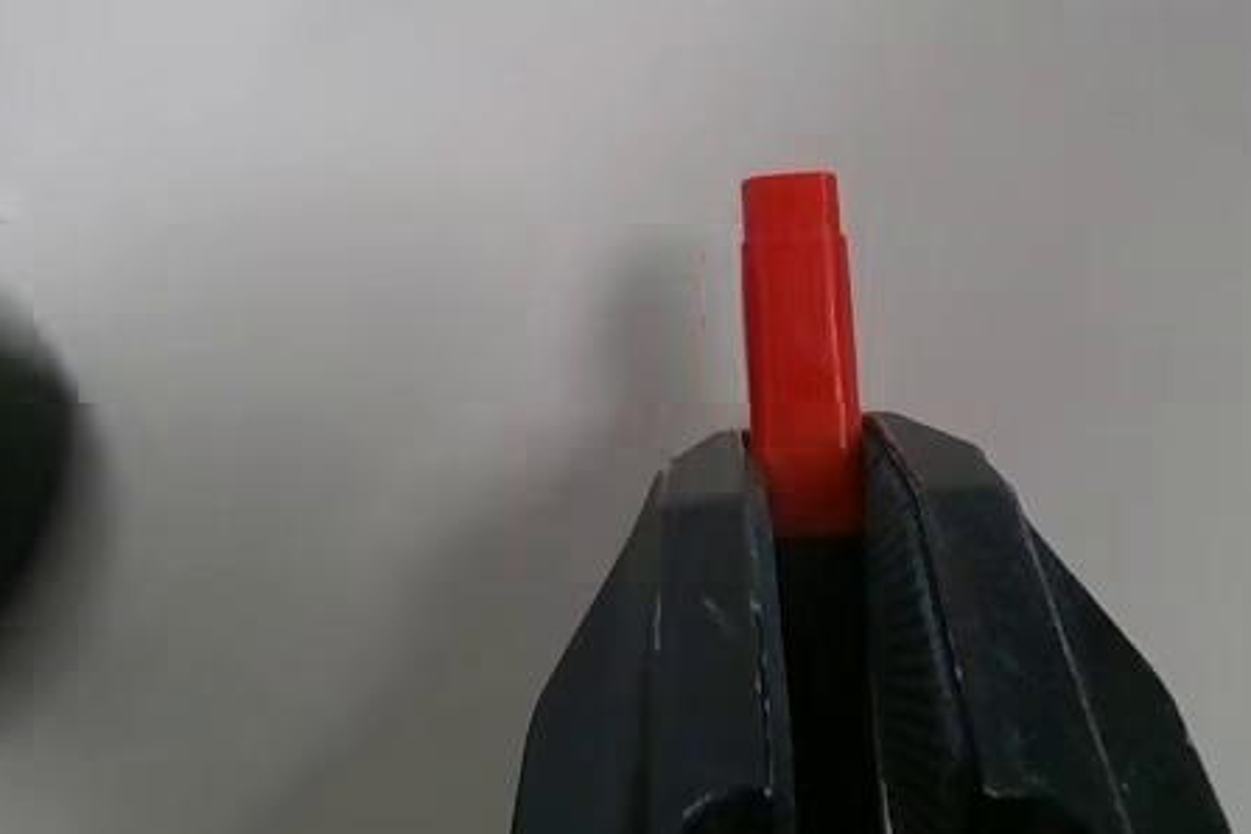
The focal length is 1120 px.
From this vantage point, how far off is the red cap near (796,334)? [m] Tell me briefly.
The camera sees the red cap near (796,334) at a depth of 0.092 meters.
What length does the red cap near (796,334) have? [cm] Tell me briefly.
The maximum extent of the red cap near (796,334) is roughly 3.0 centimeters.
